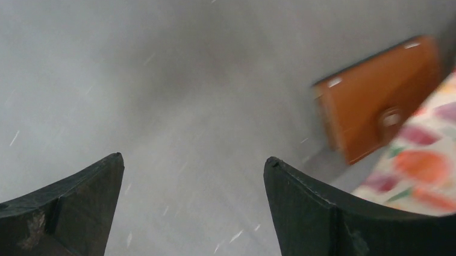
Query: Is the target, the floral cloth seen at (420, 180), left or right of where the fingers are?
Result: right
